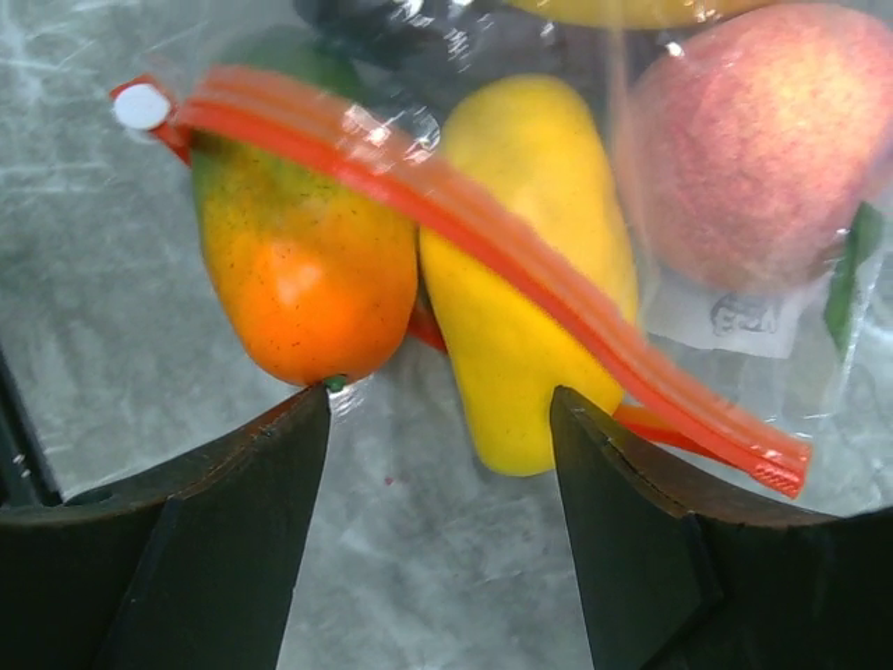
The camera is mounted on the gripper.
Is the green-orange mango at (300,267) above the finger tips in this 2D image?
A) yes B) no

A) yes

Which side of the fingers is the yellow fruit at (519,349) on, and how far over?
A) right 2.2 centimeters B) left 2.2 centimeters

A) right 2.2 centimeters

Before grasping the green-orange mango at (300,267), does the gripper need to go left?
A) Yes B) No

A) Yes

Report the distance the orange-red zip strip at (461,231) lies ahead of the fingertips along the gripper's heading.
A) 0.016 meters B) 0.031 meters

A) 0.016 meters

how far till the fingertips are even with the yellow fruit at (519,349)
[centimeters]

1.0 centimeters

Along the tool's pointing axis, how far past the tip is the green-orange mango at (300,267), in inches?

0.7 inches

